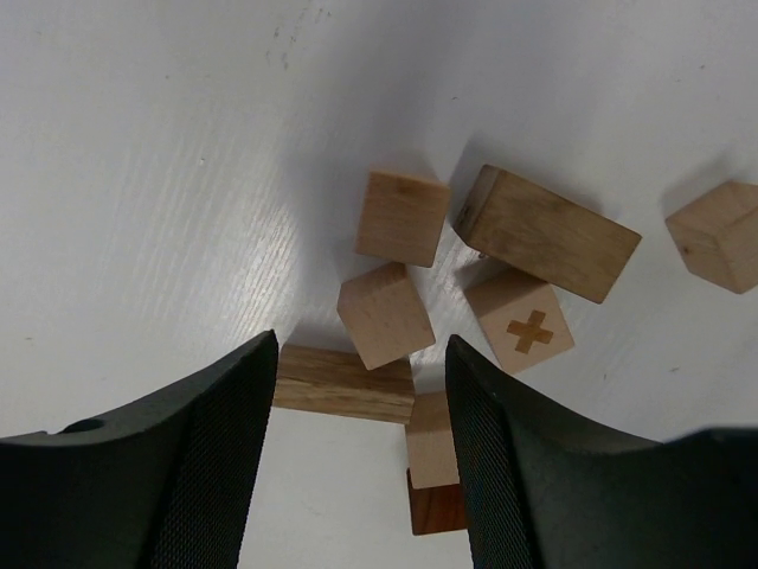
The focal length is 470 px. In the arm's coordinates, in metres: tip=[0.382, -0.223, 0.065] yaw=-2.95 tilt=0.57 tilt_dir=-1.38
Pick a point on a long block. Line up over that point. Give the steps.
Long block: pixel (547, 232)
Where the gripper would land: (362, 310)
Offset right in the picture ≈ 0.067 m
Offset up in the picture ≈ 0.031 m
Picture right, in the arm's axes = (cos(yaw), sin(yaw)) = (cos(-2.95), sin(-2.95)) = (-0.982, -0.190)
Picture up, in the arm's axes = (-sin(yaw), cos(yaw)) = (0.190, -0.982)
Move = offset right × picture right + offset up × picture up = 0.067 × (-0.982, -0.190) + 0.031 × (0.190, -0.982) = (-0.060, -0.043) m
Target = tip + move = (0.382, -0.223) + (-0.060, -0.043) = (0.322, -0.266) m
Distance to move = √((-0.060)² + (-0.043)²) = 0.074 m
Already lined up (within 0.02 m)? 0.074 ≥ 0.02, so no
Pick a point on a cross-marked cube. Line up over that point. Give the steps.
Cross-marked cube: pixel (521, 318)
Where the gripper would land: (362, 310)
Offset right in the picture ≈ 0.062 m
Offset up in the picture ≈ -0.003 m
Picture right, in the arm's axes = (cos(yaw), sin(yaw)) = (cos(-2.95), sin(-2.95)) = (-0.982, -0.190)
Picture up, in the arm's axes = (-sin(yaw), cos(yaw)) = (0.190, -0.982)
Move = offset right × picture right + offset up × picture up = 0.062 × (-0.982, -0.190) + (-0.003) × (0.190, -0.982) = (-0.061, -0.009) m
Target = tip + move = (0.382, -0.223) + (-0.061, -0.009) = (0.321, -0.232) m
Distance to move = √((-0.061)² + (-0.009)²) = 0.062 m
Already lined up (within 0.02 m)? 0.062 ≥ 0.02, so no
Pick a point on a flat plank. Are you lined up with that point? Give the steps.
Flat plank: pixel (345, 382)
Where the gripper would land: (362, 310)
Offset right in the picture ≈ -0.007 m
Offset up in the picture ≈ -0.033 m
Picture right, in the arm's axes = (cos(yaw), sin(yaw)) = (cos(-2.95), sin(-2.95)) = (-0.982, -0.190)
Picture up, in the arm's axes = (-sin(yaw), cos(yaw)) = (0.190, -0.982)
Move = offset right × picture right + offset up × picture up = -0.007 × (-0.982, -0.190) + (-0.033) × (0.190, -0.982) = (0.001, 0.034) m
Target = tip + move = (0.382, -0.223) + (0.001, 0.034) = (0.383, -0.189) m
Distance to move = √(0.001² + 0.034²) = 0.034 m
Lined up (within 0.02 m)? 0.034 ≥ 0.02, so no
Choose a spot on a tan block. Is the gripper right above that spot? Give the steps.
Tan block: pixel (429, 440)
Where the gripper would land: (362, 310)
Offset right in the picture ≈ 0.028 m
Offset up in the picture ≈ -0.059 m
Picture right, in the arm's axes = (cos(yaw), sin(yaw)) = (cos(-2.95), sin(-2.95)) = (-0.982, -0.190)
Picture up, in the arm's axes = (-sin(yaw), cos(yaw)) = (0.190, -0.982)
Move = offset right × picture right + offset up × picture up = 0.028 × (-0.982, -0.190) + (-0.059) × (0.190, -0.982) = (-0.039, 0.053) m
Target = tip + move = (0.382, -0.223) + (-0.039, 0.053) = (0.343, -0.170) m
Distance to move = √((-0.039)² + 0.053²) = 0.066 m
Lined up (within 0.02 m)? 0.066 ≥ 0.02, so no
